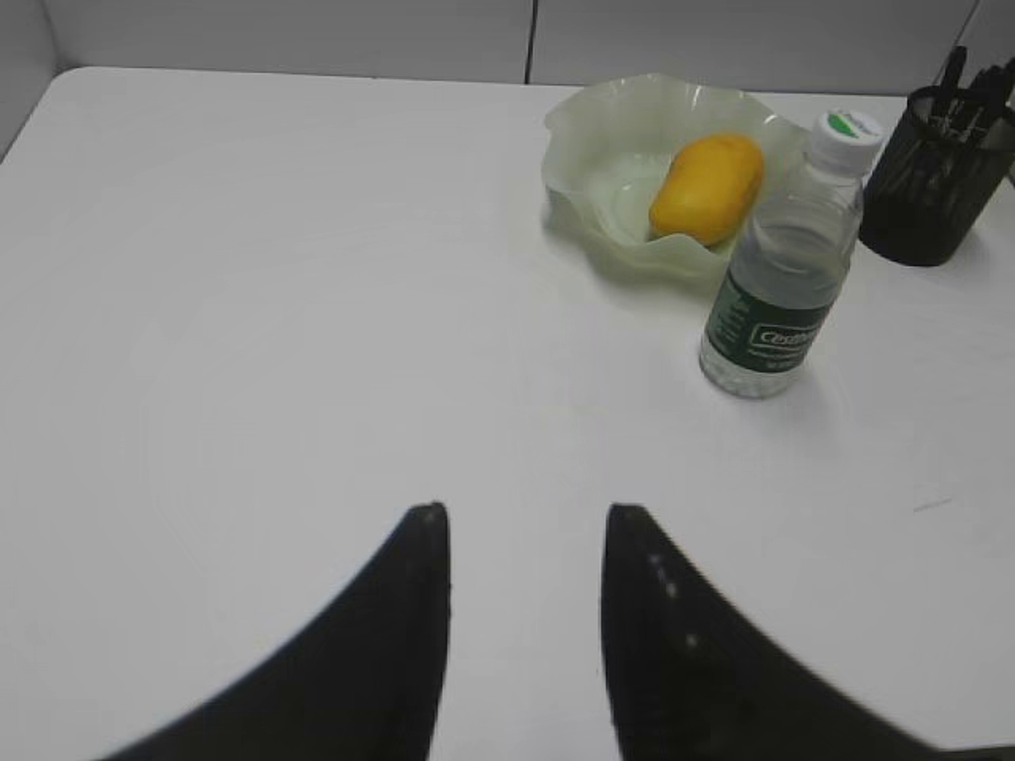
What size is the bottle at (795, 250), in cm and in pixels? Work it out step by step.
True size ≈ 17.2 cm
Endpoints: (734, 394), (855, 111)
Size in pixels = sqrt((855 - 734)^2 + (394 - 111)^2) = 308 px
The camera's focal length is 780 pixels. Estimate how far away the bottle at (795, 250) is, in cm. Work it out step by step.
Depth = focal length * true size / size in pixels = 780 * 17.2 / 308 = 43.6 cm
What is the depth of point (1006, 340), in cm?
52.8
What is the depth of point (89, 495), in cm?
38.9
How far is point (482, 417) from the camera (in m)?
0.444
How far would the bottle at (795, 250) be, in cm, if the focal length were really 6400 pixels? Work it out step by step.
Depth = focal length * true size / size in pixels = 6400 * 17.2 / 308 = 357.4 cm
